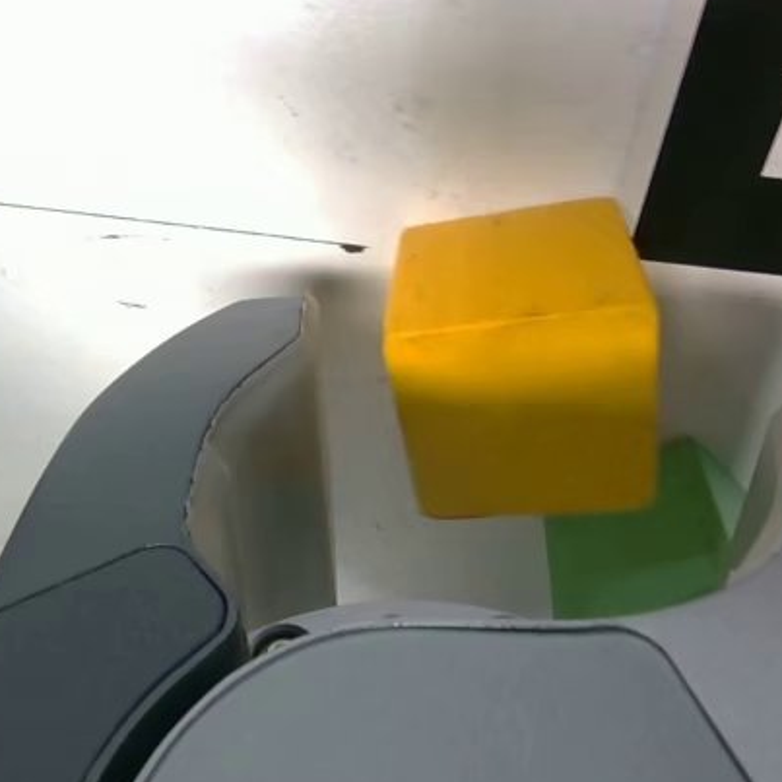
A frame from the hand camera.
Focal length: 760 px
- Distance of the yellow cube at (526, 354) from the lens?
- Approx. 10.9 cm
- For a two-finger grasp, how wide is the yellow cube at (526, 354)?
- Approx. 3.9 cm
